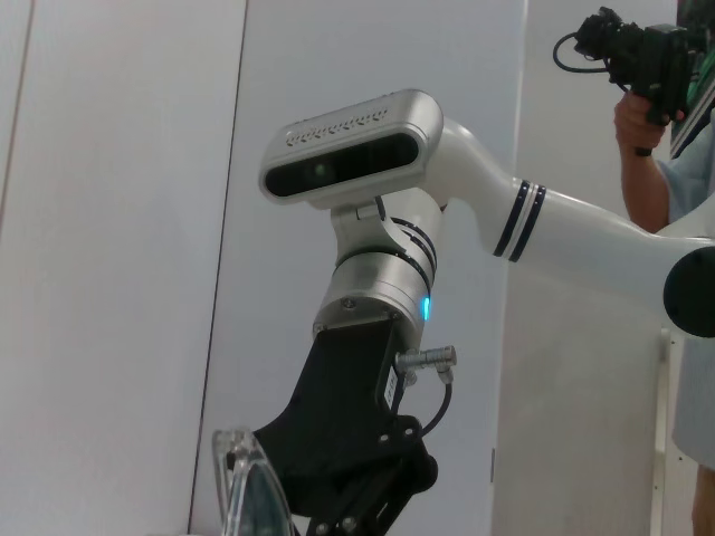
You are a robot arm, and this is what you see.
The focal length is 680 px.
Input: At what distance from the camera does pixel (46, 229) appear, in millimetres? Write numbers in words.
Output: six hundred twenty-five millimetres
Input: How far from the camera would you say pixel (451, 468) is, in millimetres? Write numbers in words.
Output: eight hundred eighty-one millimetres
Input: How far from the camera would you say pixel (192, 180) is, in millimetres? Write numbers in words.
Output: eight hundred seventy-six millimetres
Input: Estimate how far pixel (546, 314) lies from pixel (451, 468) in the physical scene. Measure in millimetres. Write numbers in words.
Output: one thousand seventy-nine millimetres
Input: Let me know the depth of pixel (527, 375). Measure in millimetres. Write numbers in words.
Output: one thousand eight hundred fifty-three millimetres
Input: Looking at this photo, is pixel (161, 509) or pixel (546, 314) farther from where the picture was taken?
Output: pixel (546, 314)
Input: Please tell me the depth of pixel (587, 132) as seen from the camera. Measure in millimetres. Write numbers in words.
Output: one thousand nine hundred sixteen millimetres
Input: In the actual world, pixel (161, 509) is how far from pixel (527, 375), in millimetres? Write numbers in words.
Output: one thousand two hundred thirty-one millimetres
